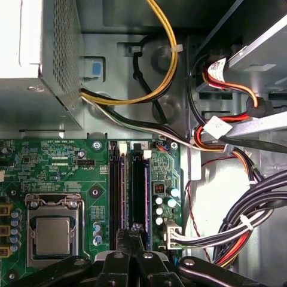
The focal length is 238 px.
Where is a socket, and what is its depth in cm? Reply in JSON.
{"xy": [53, 234], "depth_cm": 21.1}
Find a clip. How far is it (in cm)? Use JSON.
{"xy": [146, 154], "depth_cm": 20.3}
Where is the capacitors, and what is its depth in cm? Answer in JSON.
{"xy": [172, 203], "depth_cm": 21.4}
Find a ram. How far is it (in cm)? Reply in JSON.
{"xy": [146, 191], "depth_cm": 20.4}
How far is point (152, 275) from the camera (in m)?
0.087
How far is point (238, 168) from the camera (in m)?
0.241
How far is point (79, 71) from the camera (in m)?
0.201
